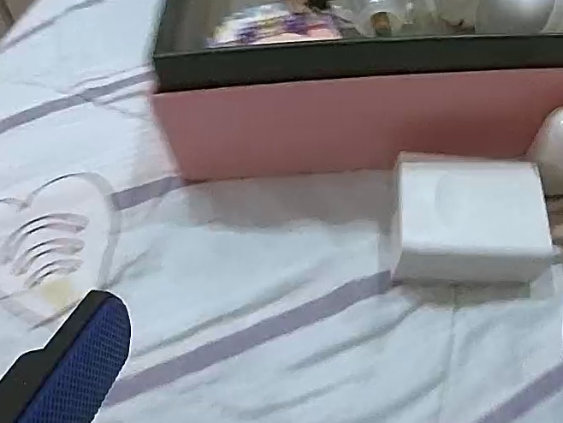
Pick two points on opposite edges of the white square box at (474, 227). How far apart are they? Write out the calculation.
Real span: about 4.1 cm
Edges: (472, 285), (477, 159)
Span in pixels = sqrt((477 - 472)^2 + (285 - 159)^2) = 126 px
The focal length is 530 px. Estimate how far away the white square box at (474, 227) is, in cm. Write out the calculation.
Distance = focal length * real span / span in pixels = 530 * 4.1 / 126 = 17.2 cm
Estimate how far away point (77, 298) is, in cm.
15.4
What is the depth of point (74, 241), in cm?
16.7
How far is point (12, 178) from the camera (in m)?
0.18
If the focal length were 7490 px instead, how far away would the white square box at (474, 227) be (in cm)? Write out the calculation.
Distance = focal length * real span / span in pixels = 7490 * 4.1 / 126 = 243.7 cm
